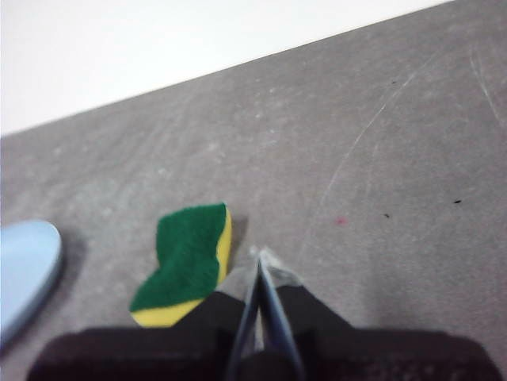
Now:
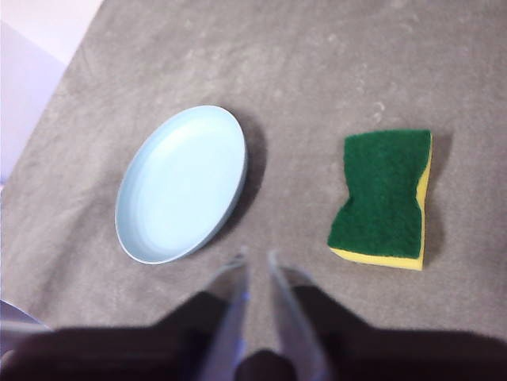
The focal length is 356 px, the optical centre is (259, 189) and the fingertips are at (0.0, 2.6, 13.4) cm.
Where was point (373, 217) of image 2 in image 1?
[175, 271]
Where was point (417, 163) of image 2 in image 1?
[216, 227]
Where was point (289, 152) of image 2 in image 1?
[108, 254]
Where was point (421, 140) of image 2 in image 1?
[219, 210]
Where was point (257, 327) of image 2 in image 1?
out of view
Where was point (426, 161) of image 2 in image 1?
[223, 226]
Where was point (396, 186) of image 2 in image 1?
[198, 245]
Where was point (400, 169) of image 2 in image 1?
[201, 232]
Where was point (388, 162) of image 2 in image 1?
[191, 228]
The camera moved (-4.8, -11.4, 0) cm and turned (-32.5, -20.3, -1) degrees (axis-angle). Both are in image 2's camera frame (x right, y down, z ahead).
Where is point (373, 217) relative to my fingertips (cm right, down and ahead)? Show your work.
Match in image 1: (175, 271)
Lens distortion: small
Without the rotation = (175, 271) rotated by (32.5, 20.3, 1) degrees = (306, 60)
Parallax in y = 60 − 217 = -157 px
Pixels from centre = 60 − 189 = -129 px
Depth = (focal length × move down − pixels from centre × move ahead) / parallax = (356 × (-11.4) − (-129) × 0) / (-157) = (-4058.4 − 0) / (-157) = -4058.4 / (-157) = 25.8 cm
Right of the camera = (x − centre x) × depth / focal length = (373 − 259) × 25.8 / 356 = 8.3 cm
Down from the camera = (y − centre y) × depth / focal length = (217 − 189) × 25.8 / 356 = 2.0 cm
From the fingertips = (right, down, depth) − fingertips = (8.3, 2.0, 25.8) − (0.0, 2.6, 13.4) = (8.3, -0.6, 12.4) cm
Between the fingers? no
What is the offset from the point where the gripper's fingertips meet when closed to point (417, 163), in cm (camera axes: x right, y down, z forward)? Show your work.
Match in image 1: (216, 227)
Lens distortion: small
Without the rotation = (216, 227) rotated by (32.5, 20.3, 1) degrees = (351, 8)
Parallax in y = 8 − 163 = -155 px
Pixels from centre = 8 − 189 = -181 px
Depth = (focal length × move down − pixels from centre × move ahead) / parallax = (356 × (-11.4) − (-181) × 0) / (-155) = (-4058.4 − 0) / (-155) = -4058.4 / (-155) = 26.2 cm
Right of the camera = (x − centre x) × depth / focal length = (417 − 259) × 26.2 / 356 = 11.6 cm
Down from the camera = (y − centre y) × depth / focal length = (163 − 189) × 26.2 / 356 = -1.9 cm
From the fingertips = (right, down, depth) − fingertips = (11.6, -1.9, 26.2) − (0.0, 2.6, 13.4) = (11.6, -4.5, 12.8) cm
Between the fingers? no
